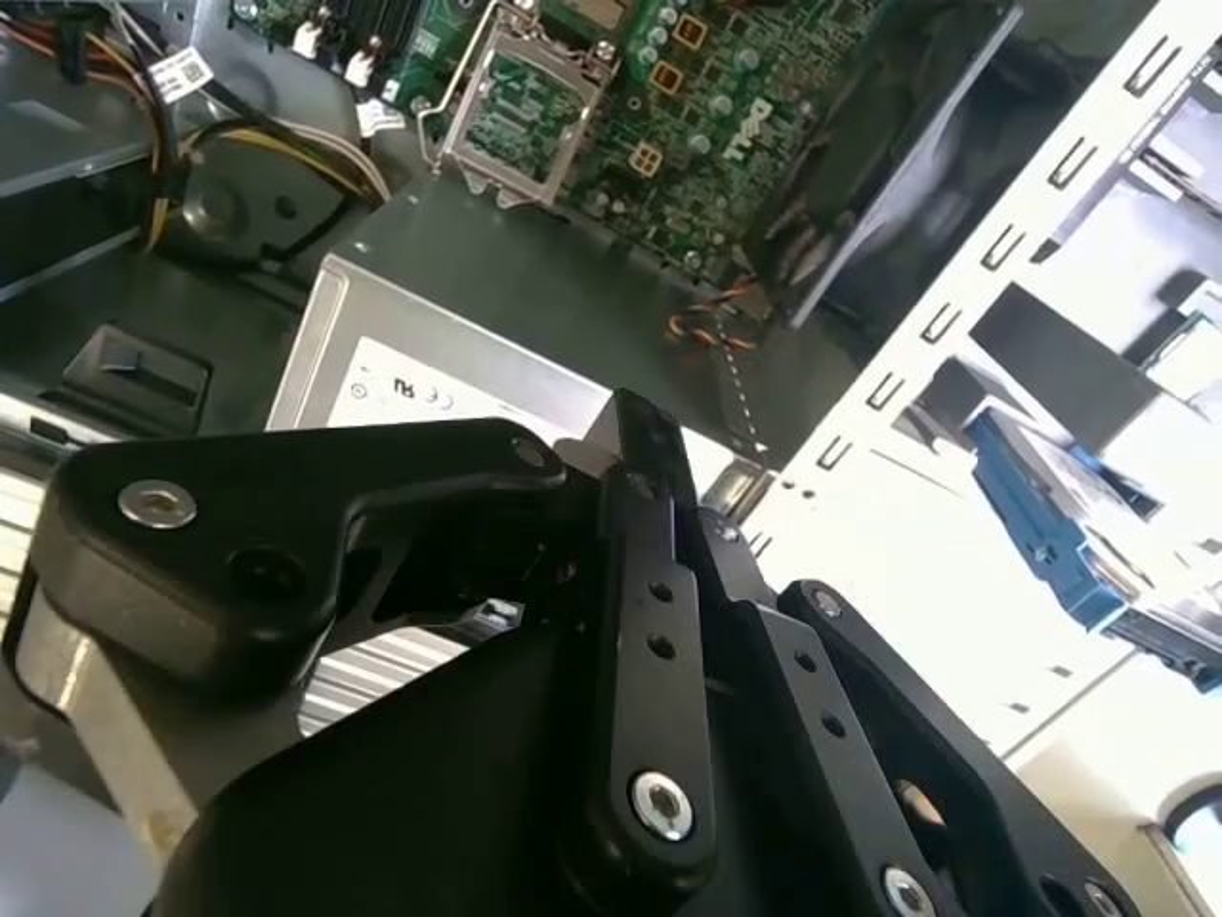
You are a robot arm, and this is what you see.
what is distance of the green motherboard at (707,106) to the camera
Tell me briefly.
31 cm from the camera.
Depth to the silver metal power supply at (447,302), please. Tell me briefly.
The silver metal power supply at (447,302) sits about 21 cm away.
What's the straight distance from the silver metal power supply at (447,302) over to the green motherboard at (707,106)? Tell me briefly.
The distance is about 16 cm.
